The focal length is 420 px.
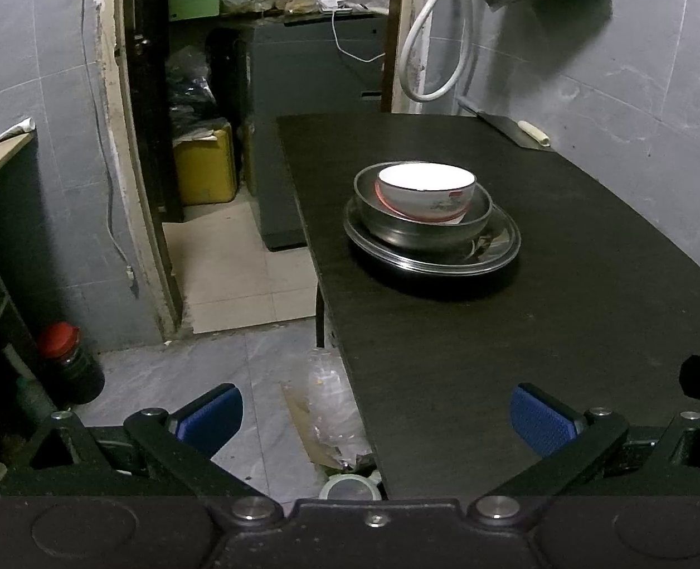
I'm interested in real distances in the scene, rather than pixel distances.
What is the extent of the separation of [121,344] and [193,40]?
141.2 cm

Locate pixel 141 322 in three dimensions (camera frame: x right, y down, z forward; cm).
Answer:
(-65.5, 11.7, 118.8)

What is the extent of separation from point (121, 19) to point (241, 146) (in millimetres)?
1174

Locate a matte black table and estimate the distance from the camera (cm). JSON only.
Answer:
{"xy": [567, 326], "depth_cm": 32.2}

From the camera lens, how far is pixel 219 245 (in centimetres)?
167.1

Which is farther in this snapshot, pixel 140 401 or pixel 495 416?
pixel 140 401

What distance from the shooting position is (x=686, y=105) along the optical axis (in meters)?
0.385

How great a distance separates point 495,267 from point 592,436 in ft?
0.887

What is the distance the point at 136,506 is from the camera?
0.177 ft

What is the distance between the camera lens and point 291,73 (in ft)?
3.984

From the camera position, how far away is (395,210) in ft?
1.155

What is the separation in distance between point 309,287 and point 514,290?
1.176 m

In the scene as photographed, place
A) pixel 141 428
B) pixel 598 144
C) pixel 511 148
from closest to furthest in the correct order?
pixel 141 428, pixel 598 144, pixel 511 148

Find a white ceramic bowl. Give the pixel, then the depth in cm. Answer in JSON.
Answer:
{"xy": [426, 191], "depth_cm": 32.8}

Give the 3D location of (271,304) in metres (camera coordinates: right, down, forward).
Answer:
(-0.269, 0.068, 1.416)

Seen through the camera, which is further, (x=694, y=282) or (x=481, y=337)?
(x=694, y=282)

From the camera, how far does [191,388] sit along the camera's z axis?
114.2 centimetres

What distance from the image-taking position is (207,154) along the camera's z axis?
5.646 ft

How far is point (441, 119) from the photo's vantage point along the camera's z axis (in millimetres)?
752
